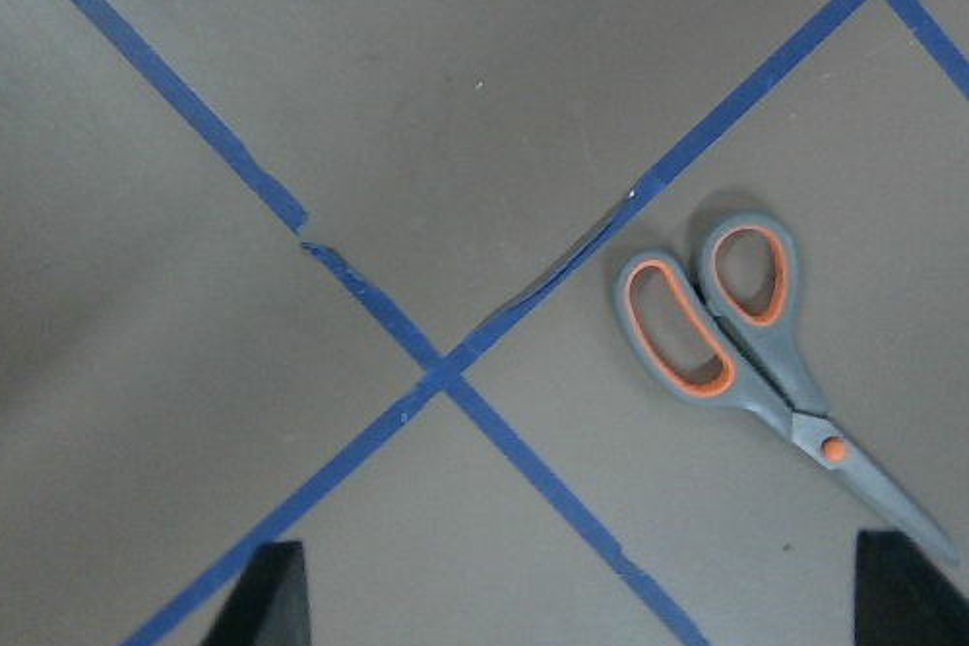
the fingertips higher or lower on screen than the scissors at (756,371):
lower
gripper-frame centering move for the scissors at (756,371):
8.8 centimetres to the right, then 2.2 centimetres down
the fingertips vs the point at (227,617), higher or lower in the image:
higher
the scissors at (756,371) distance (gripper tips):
22.5 centimetres
